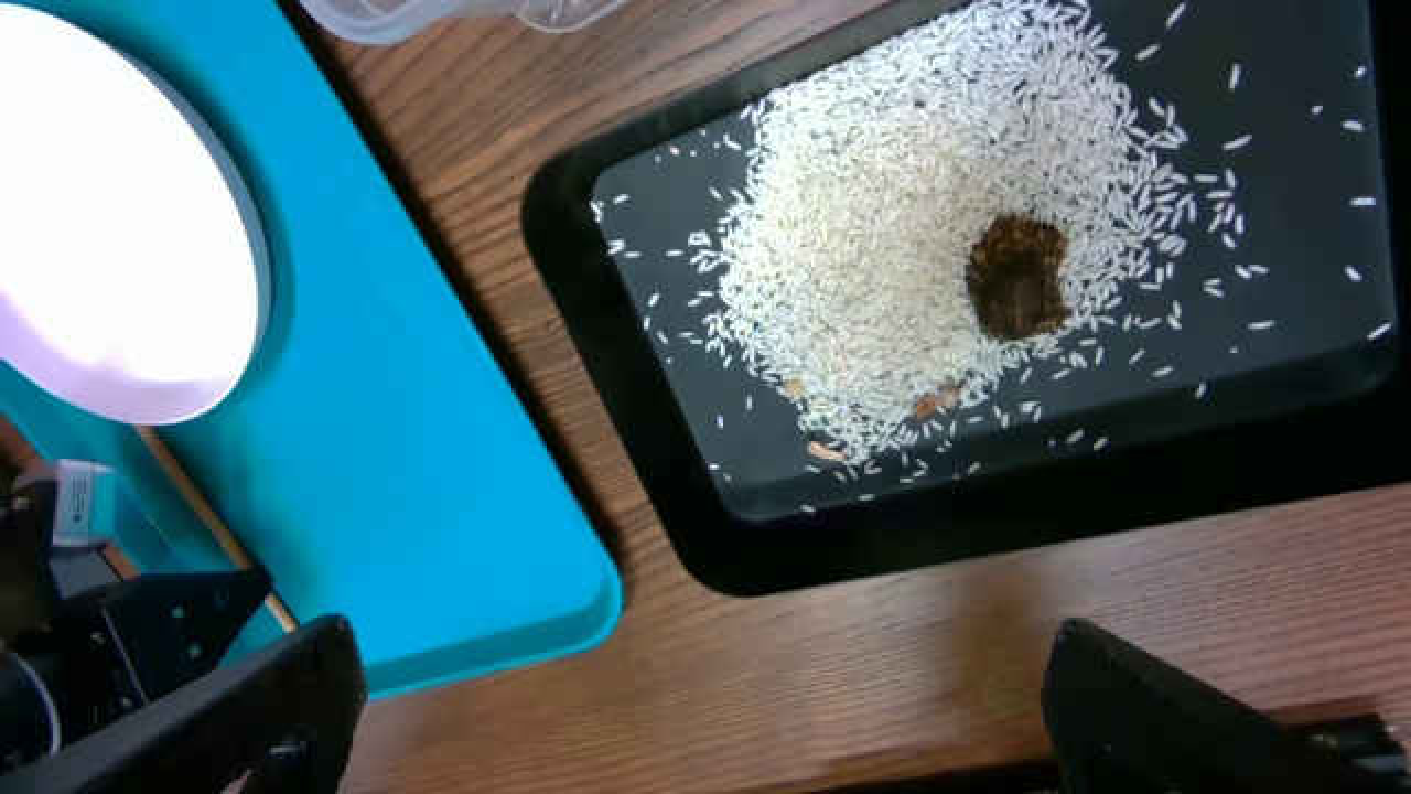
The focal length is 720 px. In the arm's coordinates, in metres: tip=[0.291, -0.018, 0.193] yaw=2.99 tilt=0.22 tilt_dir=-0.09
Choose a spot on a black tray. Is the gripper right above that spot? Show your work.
Black tray: pixel (1262, 444)
Where the gripper would land: (816, 268)
Offset right in the picture ≈ 0.163 m
Offset up in the picture ≈ -0.051 m
Picture right, in the arm's axes = (cos(yaw), sin(yaw)) = (cos(2.99), sin(2.99)) = (-0.989, 0.151)
Picture up, in the arm's axes = (-sin(yaw), cos(yaw)) = (-0.151, -0.989)
Move = offset right * picture right + offset up * picture up = 0.163 * (-0.989, 0.151) + (-0.051) * (-0.151, -0.989) = (-0.154, 0.075) m
Target = tip + move = (0.291, -0.018) + (-0.154, 0.075) = (0.137, 0.057) m
Distance to move = sqrt((-0.154)^2 + 0.075^2) = 0.171 m
Lined up (within 0.02 m)? 0.171 >= 0.02, so no
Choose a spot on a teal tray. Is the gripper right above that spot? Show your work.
Teal tray: pixel (369, 462)
Where the gripper would land: (816, 268)
Offset right in the picture ≈ -0.221 m
Offset up in the picture ≈ -0.118 m
Picture right, in the arm's axes = (cos(yaw), sin(yaw)) = (cos(2.99), sin(2.99)) = (-0.989, 0.151)
Picture up, in the arm's axes = (-sin(yaw), cos(yaw)) = (-0.151, -0.989)
Move = offset right * picture right + offset up * picture up = -0.221 * (-0.989, 0.151) + (-0.118) * (-0.151, -0.989) = (0.236, 0.083) m
Target = tip + move = (0.291, -0.018) + (0.236, 0.083) = (0.527, 0.065) m
Distance to move = sqrt(0.236^2 + 0.083^2) = 0.250 m
Lined up (within 0.02 m)? 0.250 >= 0.02, so no
